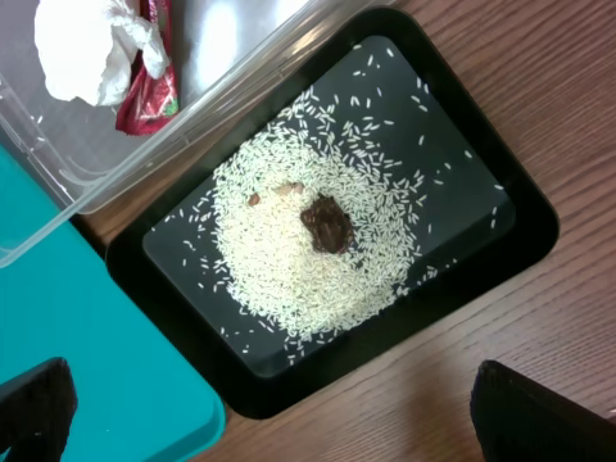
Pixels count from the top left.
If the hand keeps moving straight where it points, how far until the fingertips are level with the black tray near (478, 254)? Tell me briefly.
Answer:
Looks like 7.7 in.
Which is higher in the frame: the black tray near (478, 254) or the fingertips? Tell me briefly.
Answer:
In the frame, the black tray near (478, 254) appears higher than the fingertips.
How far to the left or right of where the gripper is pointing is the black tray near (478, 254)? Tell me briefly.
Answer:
Around 5.9 in to the right.
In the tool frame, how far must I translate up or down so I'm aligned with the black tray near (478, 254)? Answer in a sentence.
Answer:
It's 2.8 in down.
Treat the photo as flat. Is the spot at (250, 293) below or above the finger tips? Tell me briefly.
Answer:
The spot at (250, 293) appears above the finger tips in the photo.
